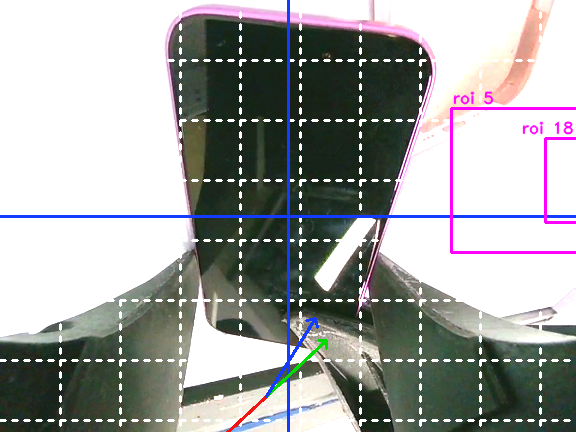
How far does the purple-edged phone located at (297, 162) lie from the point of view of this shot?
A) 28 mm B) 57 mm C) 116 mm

C)

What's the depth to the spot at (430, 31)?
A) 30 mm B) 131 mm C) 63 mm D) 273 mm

B)

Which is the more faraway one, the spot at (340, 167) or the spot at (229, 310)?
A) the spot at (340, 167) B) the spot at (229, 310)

B)

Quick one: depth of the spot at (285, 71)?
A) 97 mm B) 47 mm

A)

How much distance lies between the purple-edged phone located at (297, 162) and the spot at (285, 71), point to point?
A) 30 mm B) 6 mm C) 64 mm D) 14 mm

A)

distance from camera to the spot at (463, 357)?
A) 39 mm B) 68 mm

B)

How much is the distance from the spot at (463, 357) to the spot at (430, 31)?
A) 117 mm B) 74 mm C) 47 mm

A)

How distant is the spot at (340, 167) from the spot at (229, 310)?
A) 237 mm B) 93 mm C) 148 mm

B)

